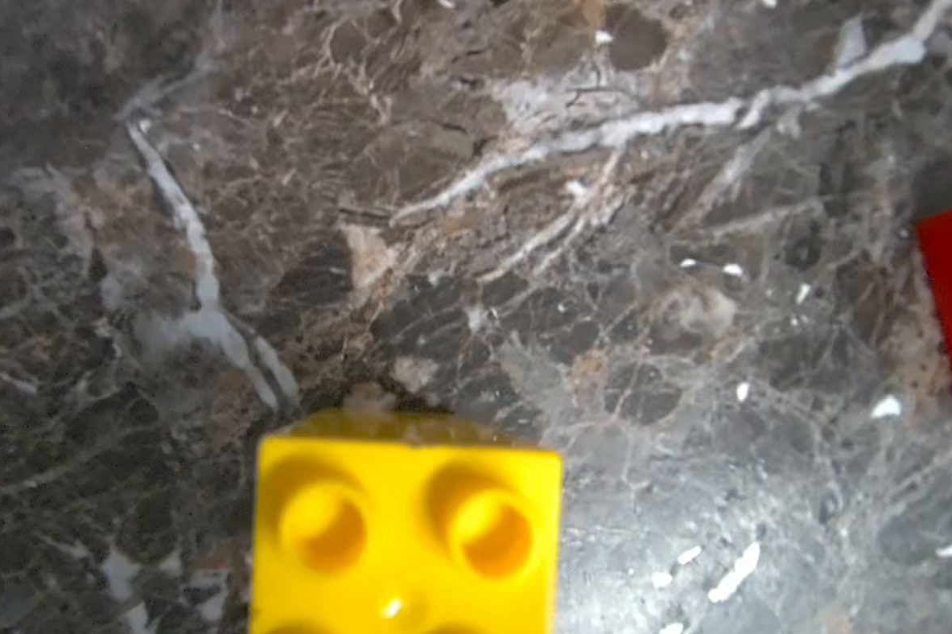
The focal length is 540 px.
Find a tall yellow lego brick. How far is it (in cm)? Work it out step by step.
Pixel: (405, 517)
Edge pixels: (253, 586), (553, 602)
Span in pixels = √((553 - 253)² + (602 - 586)²) = 300 px
True span ≈ 3.1 cm
Distance from the camera = focal length × true span / span in pixels = 540 × 3.1 / 300 = 5.6 cm
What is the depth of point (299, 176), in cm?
13.0
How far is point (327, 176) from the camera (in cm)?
13.1
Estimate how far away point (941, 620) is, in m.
0.145
